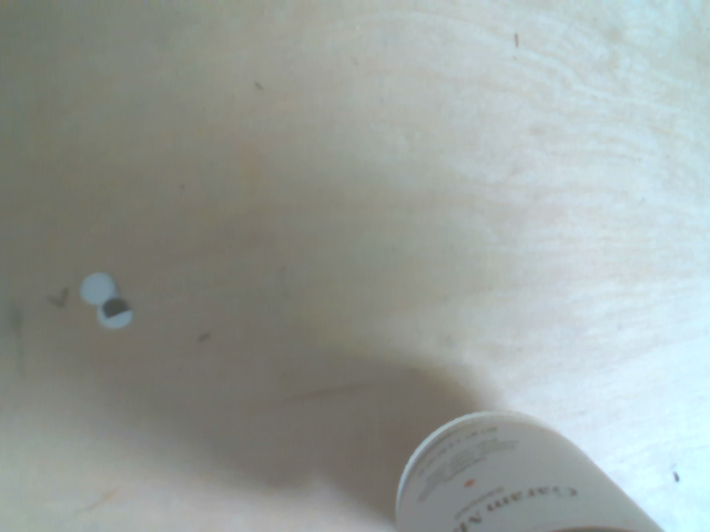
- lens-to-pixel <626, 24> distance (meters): 0.18
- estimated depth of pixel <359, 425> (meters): 0.18
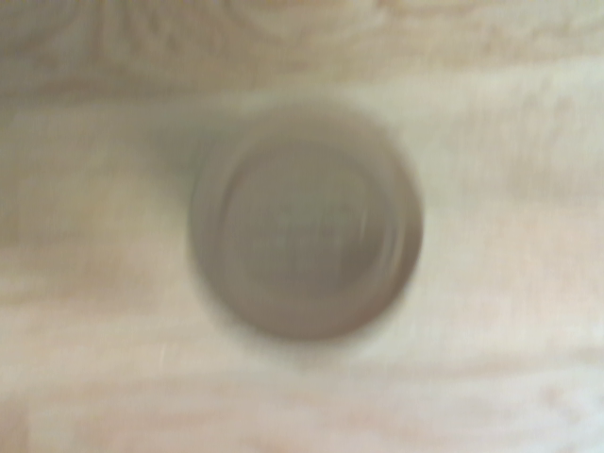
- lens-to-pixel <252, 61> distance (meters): 0.22
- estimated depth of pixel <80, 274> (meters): 0.22
